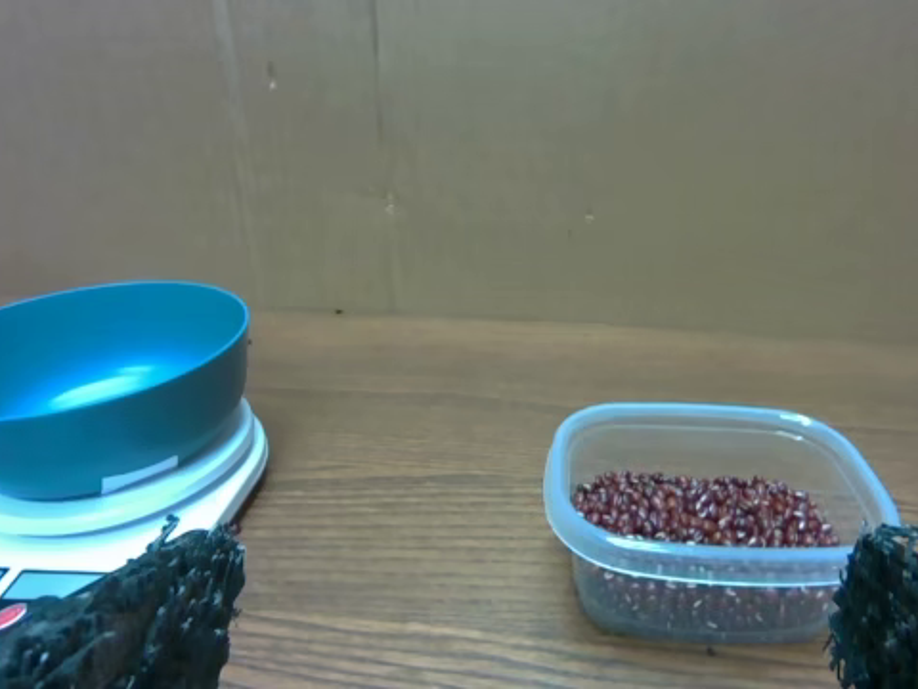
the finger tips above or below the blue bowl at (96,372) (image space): Below.
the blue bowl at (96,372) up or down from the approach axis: Down.
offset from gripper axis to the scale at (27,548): Left: 260 millimetres, then down: 150 millimetres.
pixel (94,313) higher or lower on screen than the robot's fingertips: Higher.
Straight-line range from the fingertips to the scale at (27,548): 342 millimetres.
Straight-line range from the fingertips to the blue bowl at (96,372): 427 millimetres.
